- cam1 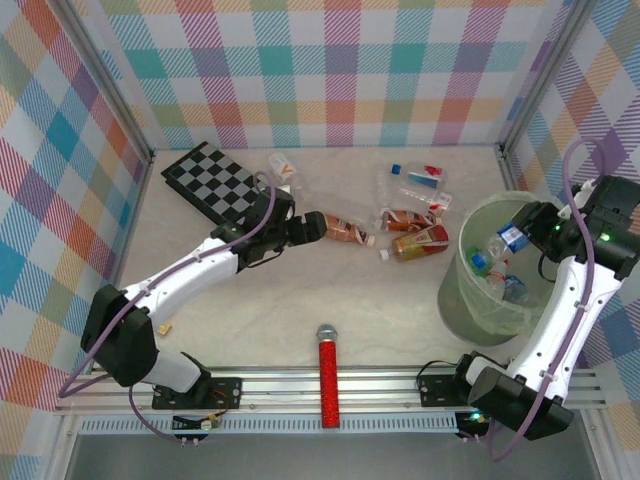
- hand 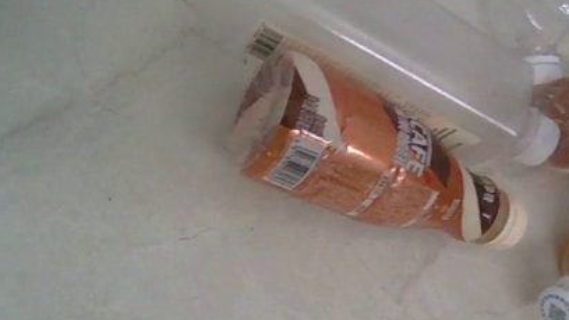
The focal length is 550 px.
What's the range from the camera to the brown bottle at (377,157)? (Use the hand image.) 23.2 centimeters.
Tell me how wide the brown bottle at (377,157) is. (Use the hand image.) 5.2 centimeters.
